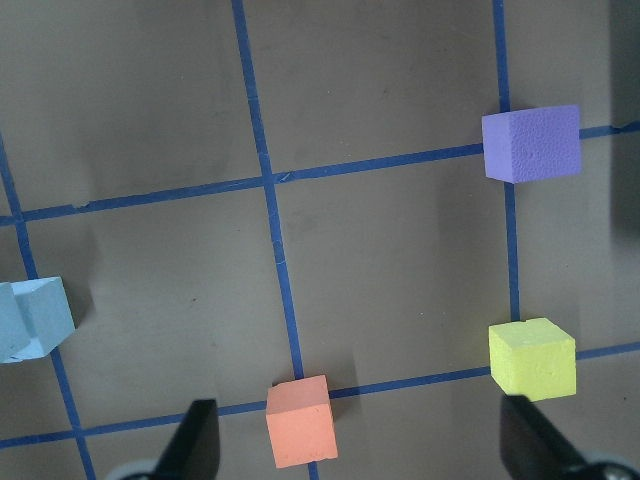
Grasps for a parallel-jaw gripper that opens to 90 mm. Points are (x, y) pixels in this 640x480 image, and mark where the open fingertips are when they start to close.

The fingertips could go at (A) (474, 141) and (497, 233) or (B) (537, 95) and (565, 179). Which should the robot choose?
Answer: B

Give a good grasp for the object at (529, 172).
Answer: [[523, 99], [533, 187]]

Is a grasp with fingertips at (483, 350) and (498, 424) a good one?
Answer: No

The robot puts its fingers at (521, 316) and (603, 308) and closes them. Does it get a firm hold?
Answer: No

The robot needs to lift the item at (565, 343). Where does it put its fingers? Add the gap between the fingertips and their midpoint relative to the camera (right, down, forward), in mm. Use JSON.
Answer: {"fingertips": [[524, 396], [536, 314]], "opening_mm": 89, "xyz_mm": [210, 118, 470]}

